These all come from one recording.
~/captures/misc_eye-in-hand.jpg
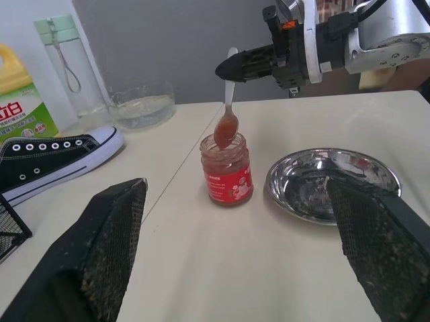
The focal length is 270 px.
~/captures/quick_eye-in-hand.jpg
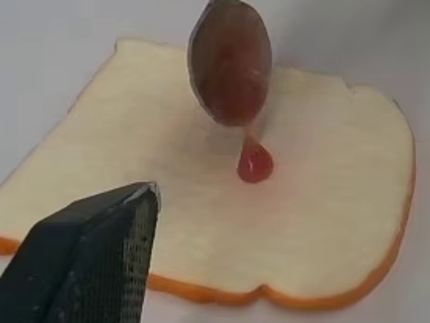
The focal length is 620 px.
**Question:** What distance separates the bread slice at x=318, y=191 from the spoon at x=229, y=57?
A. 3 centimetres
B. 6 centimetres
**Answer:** B. 6 centimetres

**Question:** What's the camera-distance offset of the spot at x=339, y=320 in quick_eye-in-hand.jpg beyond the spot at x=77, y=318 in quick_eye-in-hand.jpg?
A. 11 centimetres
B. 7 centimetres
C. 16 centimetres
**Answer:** A. 11 centimetres

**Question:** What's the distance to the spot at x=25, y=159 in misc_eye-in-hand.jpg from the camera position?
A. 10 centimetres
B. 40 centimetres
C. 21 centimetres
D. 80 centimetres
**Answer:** B. 40 centimetres

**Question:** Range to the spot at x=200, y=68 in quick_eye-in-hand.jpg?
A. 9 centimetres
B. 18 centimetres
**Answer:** B. 18 centimetres

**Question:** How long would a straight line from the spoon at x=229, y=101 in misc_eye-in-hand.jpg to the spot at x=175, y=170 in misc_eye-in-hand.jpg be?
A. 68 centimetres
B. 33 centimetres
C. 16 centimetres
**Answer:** C. 16 centimetres

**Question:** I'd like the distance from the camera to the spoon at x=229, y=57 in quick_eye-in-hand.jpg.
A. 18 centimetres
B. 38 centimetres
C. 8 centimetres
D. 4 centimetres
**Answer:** A. 18 centimetres

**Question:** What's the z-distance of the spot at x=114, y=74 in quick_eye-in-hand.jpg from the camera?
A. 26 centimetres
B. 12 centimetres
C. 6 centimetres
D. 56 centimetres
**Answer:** A. 26 centimetres

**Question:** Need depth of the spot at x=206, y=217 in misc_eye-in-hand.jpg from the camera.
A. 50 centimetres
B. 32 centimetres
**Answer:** B. 32 centimetres

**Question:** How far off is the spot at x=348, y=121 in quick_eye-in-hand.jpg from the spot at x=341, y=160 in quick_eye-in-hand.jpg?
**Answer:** 2 centimetres.

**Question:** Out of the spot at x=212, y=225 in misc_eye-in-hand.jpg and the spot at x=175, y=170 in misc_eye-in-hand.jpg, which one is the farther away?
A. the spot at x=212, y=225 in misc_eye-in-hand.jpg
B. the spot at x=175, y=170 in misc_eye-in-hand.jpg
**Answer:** B. the spot at x=175, y=170 in misc_eye-in-hand.jpg

